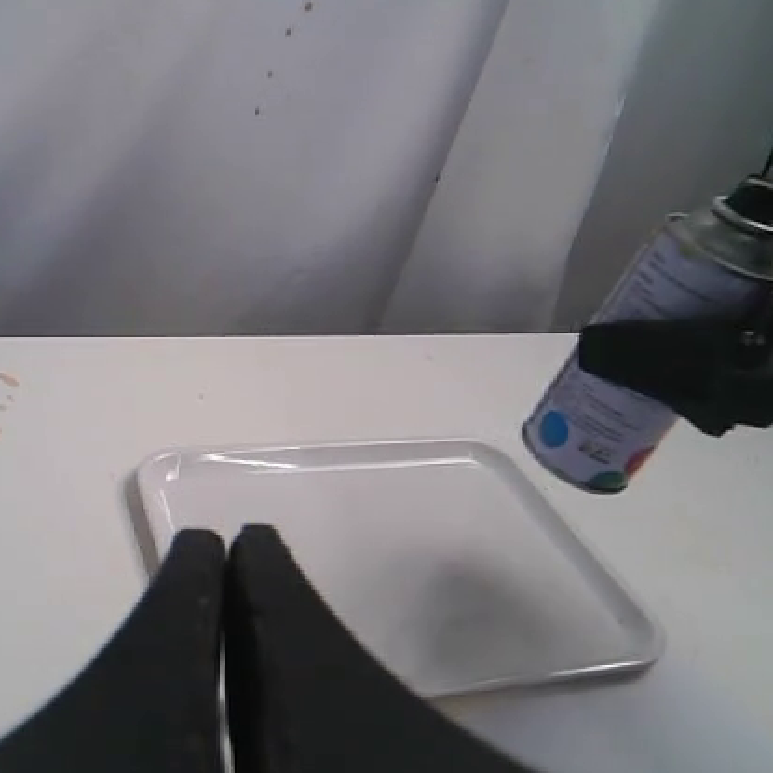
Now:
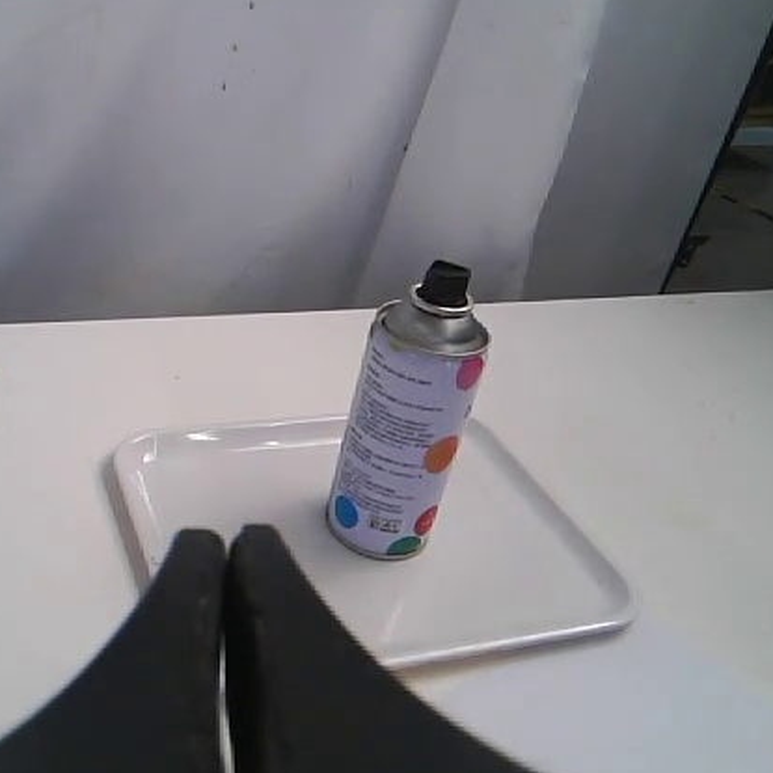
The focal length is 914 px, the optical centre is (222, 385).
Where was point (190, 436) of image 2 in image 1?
[212, 457]
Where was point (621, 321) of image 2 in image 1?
hidden
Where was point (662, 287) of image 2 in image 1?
hidden
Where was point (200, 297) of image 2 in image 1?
[225, 318]
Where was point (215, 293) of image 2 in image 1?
[240, 315]
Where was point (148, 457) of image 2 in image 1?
[170, 476]
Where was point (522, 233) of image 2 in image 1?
[551, 266]
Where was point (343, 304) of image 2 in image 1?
[371, 330]
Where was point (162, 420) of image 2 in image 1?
[185, 438]
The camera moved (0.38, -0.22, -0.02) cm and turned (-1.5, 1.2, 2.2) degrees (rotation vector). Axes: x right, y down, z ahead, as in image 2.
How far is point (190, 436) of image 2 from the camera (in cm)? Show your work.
Same point in image 1: (212, 457)
Lens distortion: small
Without the rotation = (212, 457) rotated by (1.5, -1.2, -2.2) degrees = (195, 434)
Parallax in x = 195 - 190 = 5 px, too small to triangulate
Depth by eye ≈ 61.4 cm
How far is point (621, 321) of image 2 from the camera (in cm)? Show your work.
Same point in image 1: hidden, so can't triangulate
Depth by eye ≈ 87.2 cm
